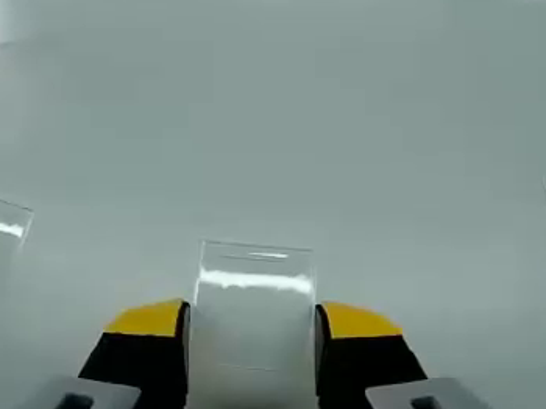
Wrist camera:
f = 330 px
By my estimate, pixel (13, 358) is 4.1 inches from the camera.
By my estimate, pixel (141, 35) is 7.8 inches from the camera.
By my estimate, pixel (89, 312) is 4.7 inches from the camera.
By my estimate, pixel (125, 152) is 6.1 inches from the camera.
By my estimate, pixel (92, 375) is 2.5 inches from the camera.
By my estimate, pixel (33, 125) is 6.2 inches from the camera.
